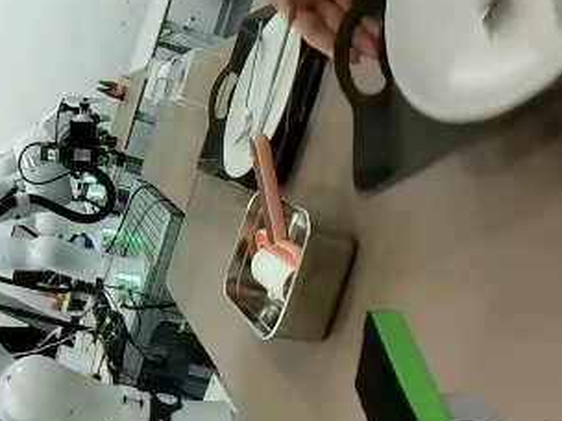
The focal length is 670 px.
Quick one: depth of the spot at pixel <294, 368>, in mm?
665 millimetres.
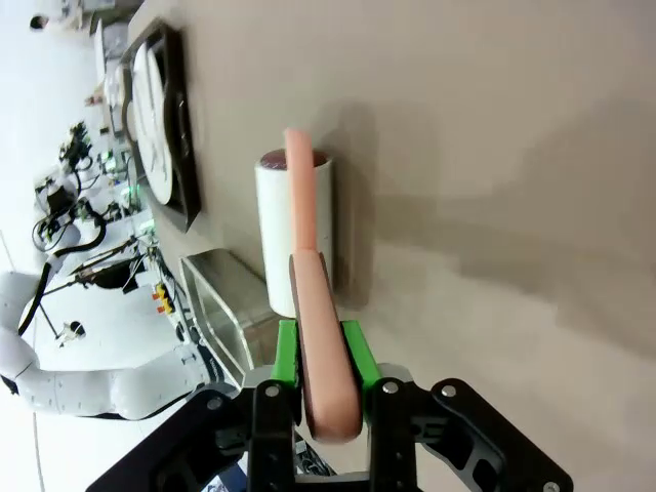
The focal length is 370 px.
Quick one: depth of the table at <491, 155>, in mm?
142 millimetres.
